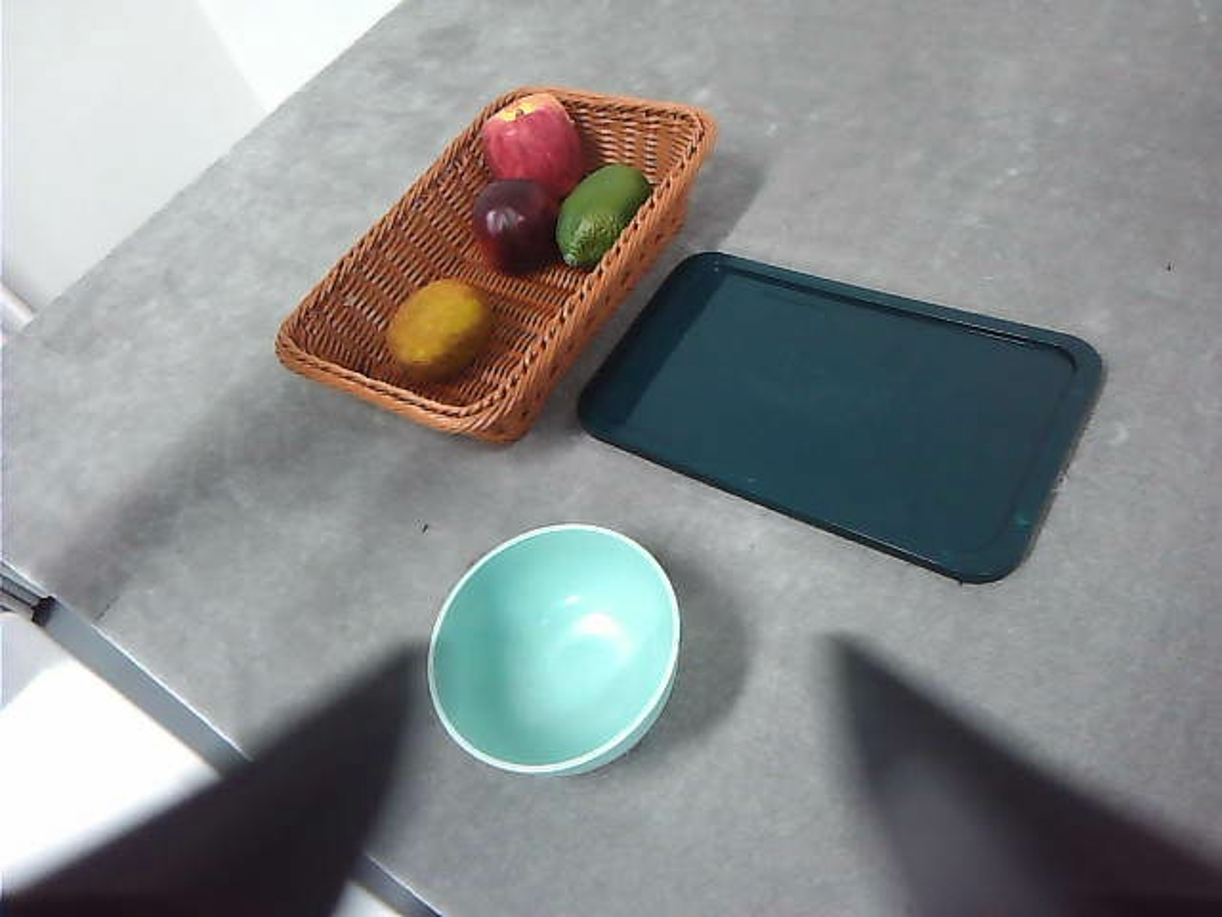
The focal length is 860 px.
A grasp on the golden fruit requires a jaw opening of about 2.8 inches.
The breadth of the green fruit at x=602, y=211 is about 1.7 inches.
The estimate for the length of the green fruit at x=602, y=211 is 3.0 inches.
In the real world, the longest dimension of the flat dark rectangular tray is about 10.7 inches.
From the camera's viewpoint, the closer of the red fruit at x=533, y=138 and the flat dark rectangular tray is the flat dark rectangular tray.
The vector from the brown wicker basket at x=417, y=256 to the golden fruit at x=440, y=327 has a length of 4.4 inches.
